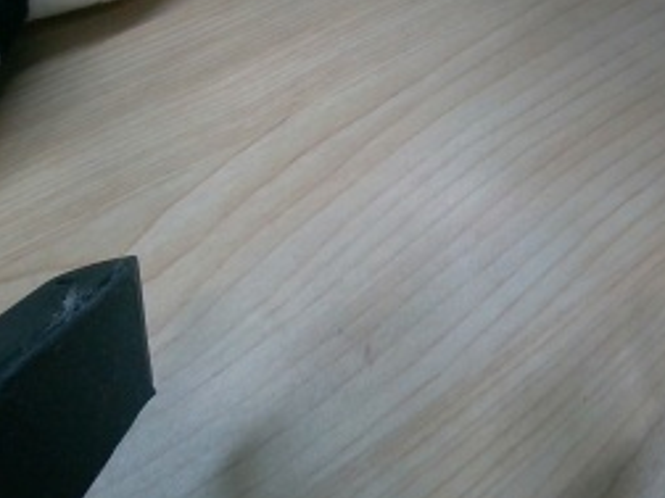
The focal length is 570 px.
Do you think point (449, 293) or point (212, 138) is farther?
point (212, 138)

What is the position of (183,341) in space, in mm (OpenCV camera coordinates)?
(-32, 20, 127)

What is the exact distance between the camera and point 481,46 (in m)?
0.168

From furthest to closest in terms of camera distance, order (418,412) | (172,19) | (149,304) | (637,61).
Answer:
(172,19), (637,61), (149,304), (418,412)

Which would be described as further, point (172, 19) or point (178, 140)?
point (172, 19)

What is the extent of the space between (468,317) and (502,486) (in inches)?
1.37

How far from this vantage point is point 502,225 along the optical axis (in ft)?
0.437

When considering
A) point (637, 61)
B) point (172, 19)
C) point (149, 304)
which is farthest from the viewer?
point (172, 19)

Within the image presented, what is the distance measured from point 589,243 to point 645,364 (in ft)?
0.098

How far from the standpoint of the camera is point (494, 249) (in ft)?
0.427

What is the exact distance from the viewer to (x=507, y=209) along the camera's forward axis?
0.136 m

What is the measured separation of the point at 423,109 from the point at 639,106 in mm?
58

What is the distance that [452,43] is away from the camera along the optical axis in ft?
0.558

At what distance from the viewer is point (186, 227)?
14.3 cm

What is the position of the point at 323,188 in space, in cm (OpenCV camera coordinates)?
(-0.2, -1.5, 14.5)

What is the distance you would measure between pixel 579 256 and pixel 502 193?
0.079 feet

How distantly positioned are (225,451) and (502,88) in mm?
118

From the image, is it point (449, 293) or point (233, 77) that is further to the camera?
point (233, 77)

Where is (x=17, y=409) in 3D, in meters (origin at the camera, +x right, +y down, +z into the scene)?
(-0.034, 0.017, 0.062)

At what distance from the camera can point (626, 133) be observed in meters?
0.144

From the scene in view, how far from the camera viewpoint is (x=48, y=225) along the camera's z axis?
14.9 cm

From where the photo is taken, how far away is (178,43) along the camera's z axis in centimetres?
18.3
